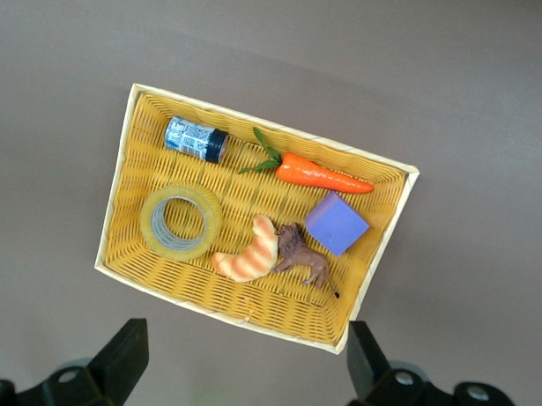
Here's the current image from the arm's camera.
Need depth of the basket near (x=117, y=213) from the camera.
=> Estimated at 49.7 cm.
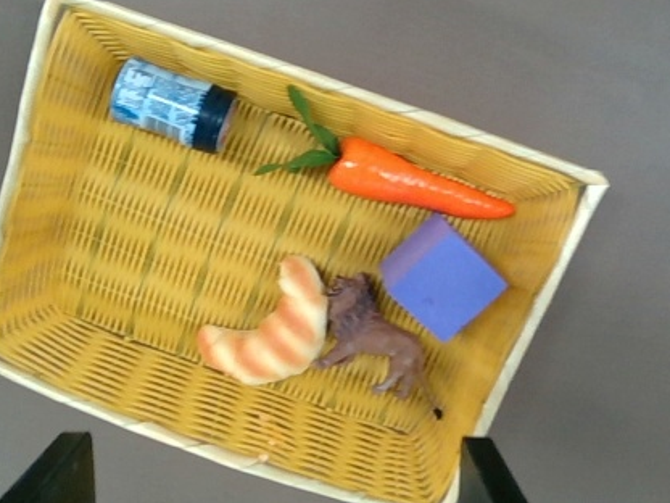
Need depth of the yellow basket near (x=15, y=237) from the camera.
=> Estimated at 45.0 cm.
